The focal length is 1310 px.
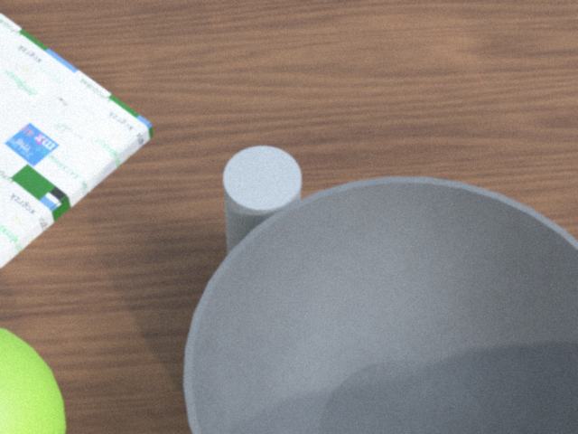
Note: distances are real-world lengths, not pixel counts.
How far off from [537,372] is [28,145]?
25.2cm

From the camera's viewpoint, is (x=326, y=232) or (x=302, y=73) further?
(x=302, y=73)

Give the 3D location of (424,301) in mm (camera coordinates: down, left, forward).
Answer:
(36, -57, 552)

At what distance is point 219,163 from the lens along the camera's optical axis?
610 millimetres

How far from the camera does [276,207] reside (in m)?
0.517

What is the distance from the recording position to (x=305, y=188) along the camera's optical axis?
23.71 inches

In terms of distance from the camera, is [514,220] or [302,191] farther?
[302,191]

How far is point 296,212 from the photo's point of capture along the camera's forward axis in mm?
519

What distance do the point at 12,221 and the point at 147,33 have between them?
13.0cm

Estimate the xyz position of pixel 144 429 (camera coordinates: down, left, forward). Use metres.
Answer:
(0.087, 0.059, 0.536)

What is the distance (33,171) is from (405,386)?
19.5 centimetres

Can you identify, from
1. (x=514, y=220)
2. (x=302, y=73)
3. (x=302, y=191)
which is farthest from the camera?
(x=302, y=73)

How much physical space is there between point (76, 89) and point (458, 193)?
0.658 ft

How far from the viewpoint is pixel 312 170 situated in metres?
0.608

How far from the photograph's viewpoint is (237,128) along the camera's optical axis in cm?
62.1

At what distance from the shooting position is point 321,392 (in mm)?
540

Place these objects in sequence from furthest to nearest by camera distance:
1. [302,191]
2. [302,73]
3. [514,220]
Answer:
[302,73] → [302,191] → [514,220]

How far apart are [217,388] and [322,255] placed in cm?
7.4

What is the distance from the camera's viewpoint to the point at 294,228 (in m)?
0.525

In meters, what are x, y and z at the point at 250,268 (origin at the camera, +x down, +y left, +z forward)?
(0.020, 0.015, 0.518)

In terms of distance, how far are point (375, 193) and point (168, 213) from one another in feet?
0.366

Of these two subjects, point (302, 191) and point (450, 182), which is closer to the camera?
point (450, 182)

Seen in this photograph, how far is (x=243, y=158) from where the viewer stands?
20.84 inches
